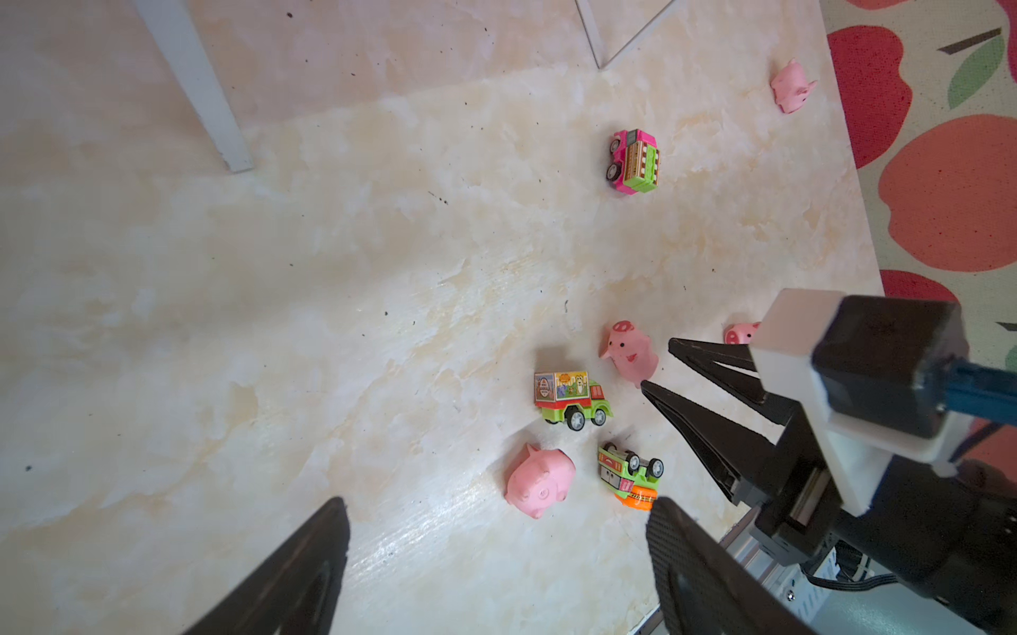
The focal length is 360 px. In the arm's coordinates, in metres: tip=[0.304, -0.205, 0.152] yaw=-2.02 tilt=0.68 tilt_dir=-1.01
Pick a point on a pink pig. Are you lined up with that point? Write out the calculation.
Pink pig: pixel (630, 347)
Spot straight below the gripper: (407, 418)
Gap right in the image ≈ 0.159 m
Gap up in the image ≈ 0.040 m
Image right, in the arm's axes = (cos(yaw), sin(yaw)) = (cos(-2.02), sin(-2.02)) = (-0.434, -0.901)
Image up, in the arm's axes = (-sin(yaw), cos(yaw)) = (0.901, -0.434)
Move = gap right × image right + gap up × image up = 0.159 × (-0.434, -0.901) + 0.040 × (0.901, -0.434) = (-0.033, -0.161) m
New position = tip + move = (0.304, -0.205) + (-0.033, -0.161) = (0.271, -0.366) m
Distance to move = √((-0.033)² + (-0.161)²) = 0.164 m
Lined up (within 0.02 m)? 0.164 ≥ 0.02, so no
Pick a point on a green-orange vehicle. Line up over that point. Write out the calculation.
Green-orange vehicle: pixel (570, 400)
Spot straight below the gripper: (407, 418)
Gap right in the image ≈ 0.104 m
Gap up in the image ≈ 0.007 m
Image right, in the arm's axes = (cos(yaw), sin(yaw)) = (cos(-2.02), sin(-2.02)) = (-0.434, -0.901)
Image up, in the arm's axes = (-sin(yaw), cos(yaw)) = (0.901, -0.434)
Move = gap right × image right + gap up × image up = 0.104 × (-0.434, -0.901) + 0.007 × (0.901, -0.434) = (-0.039, -0.097) m
New position = tip + move = (0.304, -0.205) + (-0.039, -0.097) = (0.265, -0.302) m
Distance to move = √((-0.039)² + (-0.097)²) = 0.105 m
Lined up before the move (within 0.02 m)? 0.105 ≥ 0.02, so no
